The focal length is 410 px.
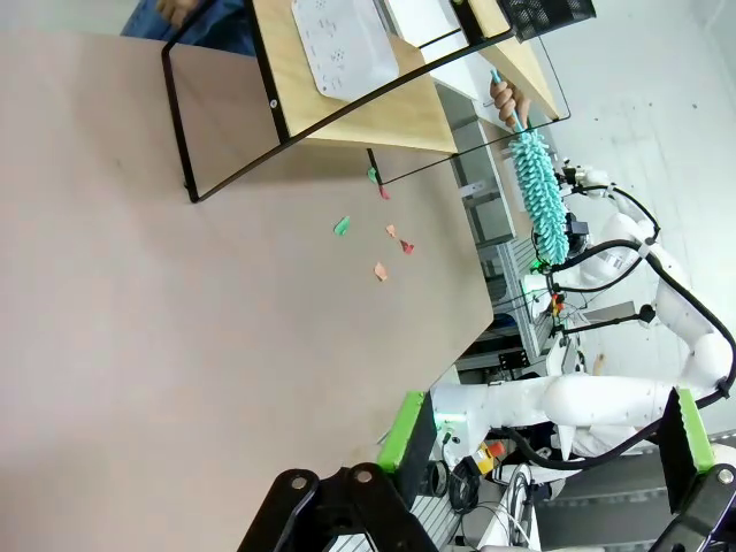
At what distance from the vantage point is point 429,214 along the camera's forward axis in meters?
1.006

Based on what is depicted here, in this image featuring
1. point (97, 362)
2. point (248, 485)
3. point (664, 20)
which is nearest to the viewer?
point (97, 362)

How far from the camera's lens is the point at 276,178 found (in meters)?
0.560

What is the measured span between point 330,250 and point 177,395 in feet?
1.089

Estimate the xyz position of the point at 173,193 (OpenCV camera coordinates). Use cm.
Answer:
(-22.9, -11.6, 42.1)

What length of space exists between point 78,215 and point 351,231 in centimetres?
44.5

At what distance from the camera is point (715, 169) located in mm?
2866

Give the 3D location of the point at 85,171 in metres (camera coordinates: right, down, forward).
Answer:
(-0.292, -0.125, 0.333)

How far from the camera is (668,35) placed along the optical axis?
9.279 feet

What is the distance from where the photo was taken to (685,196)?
3071 mm

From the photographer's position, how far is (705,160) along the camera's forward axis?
2.903m

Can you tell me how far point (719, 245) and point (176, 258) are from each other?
4.326 m

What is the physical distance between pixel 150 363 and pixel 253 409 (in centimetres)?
13.8

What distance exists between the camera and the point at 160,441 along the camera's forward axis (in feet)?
1.159

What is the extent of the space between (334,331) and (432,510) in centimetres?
66.7

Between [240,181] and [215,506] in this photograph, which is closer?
[215,506]

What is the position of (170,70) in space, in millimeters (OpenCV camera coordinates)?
(-254, -279, 417)

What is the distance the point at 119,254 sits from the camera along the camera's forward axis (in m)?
0.357

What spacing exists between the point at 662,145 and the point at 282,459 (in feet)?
13.732

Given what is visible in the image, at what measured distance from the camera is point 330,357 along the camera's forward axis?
584 millimetres

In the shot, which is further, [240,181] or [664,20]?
[664,20]

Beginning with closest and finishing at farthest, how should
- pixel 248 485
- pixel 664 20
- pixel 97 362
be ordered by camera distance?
pixel 97 362, pixel 248 485, pixel 664 20

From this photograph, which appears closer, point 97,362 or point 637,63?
point 97,362
